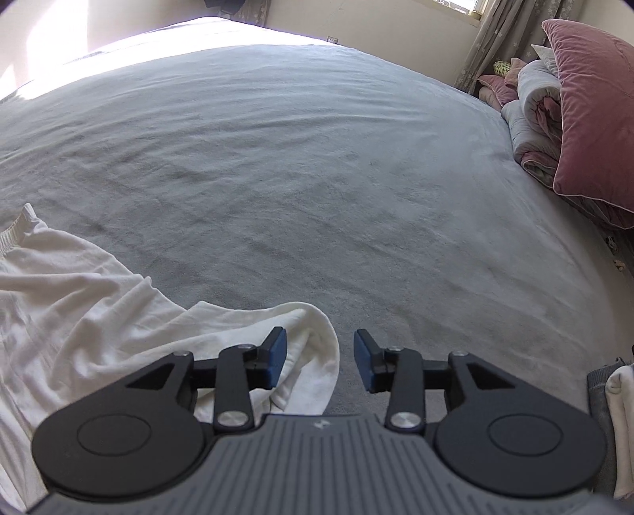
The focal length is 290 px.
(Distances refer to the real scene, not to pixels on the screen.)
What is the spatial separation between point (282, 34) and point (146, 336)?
4.436 feet

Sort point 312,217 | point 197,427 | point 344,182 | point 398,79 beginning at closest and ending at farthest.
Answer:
1. point 197,427
2. point 312,217
3. point 344,182
4. point 398,79

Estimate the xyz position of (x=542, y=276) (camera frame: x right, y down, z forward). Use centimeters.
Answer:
(32.4, 2.0, 33.8)

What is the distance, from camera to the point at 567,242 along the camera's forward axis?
0.427 metres

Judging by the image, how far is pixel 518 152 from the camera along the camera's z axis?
0.630m

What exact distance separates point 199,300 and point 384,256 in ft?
0.591

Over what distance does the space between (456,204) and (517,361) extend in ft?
0.777

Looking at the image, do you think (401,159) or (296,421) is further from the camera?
(401,159)

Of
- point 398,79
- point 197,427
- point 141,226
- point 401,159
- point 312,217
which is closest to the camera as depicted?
point 197,427

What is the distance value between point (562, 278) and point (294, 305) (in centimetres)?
42.2

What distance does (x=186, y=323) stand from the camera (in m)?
0.200

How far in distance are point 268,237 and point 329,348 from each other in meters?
0.123

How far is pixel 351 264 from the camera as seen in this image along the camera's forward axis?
27.6 centimetres

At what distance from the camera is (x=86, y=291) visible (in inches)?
7.49

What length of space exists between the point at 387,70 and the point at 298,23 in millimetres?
1555

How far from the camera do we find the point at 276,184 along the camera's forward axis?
0.323 m

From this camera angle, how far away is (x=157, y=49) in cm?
64.8

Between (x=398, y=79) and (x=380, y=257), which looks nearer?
(x=380, y=257)

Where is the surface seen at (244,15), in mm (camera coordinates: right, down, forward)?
(-586, -1932, 1639)

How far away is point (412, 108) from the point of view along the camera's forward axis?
2.077 feet

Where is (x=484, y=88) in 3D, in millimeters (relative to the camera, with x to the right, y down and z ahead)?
(1090, -1153, 1471)

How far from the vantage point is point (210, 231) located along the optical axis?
26.0 cm

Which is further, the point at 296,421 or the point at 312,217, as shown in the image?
the point at 312,217
